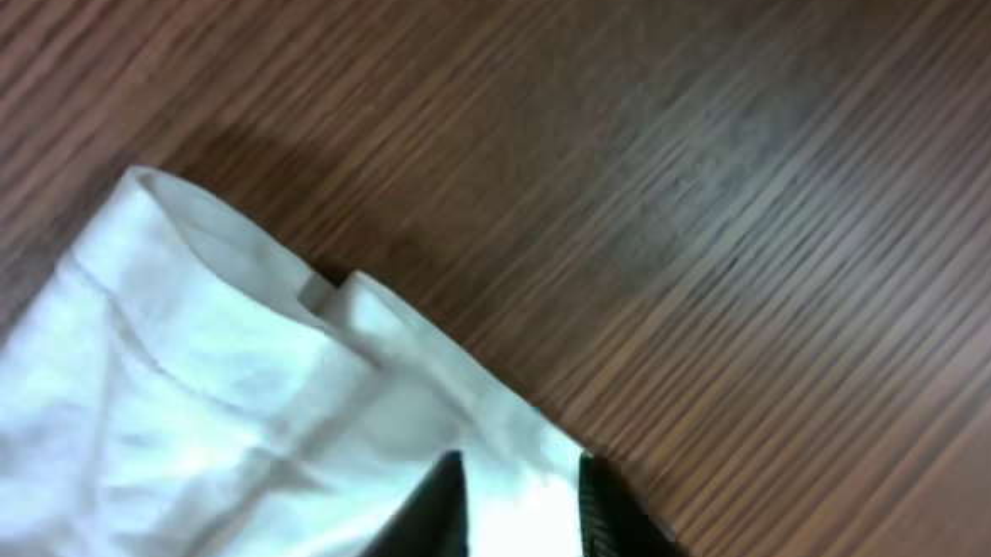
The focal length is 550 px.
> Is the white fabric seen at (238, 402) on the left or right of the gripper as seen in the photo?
For the white fabric, it's left.
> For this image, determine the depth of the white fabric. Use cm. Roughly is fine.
Approximately 11cm.
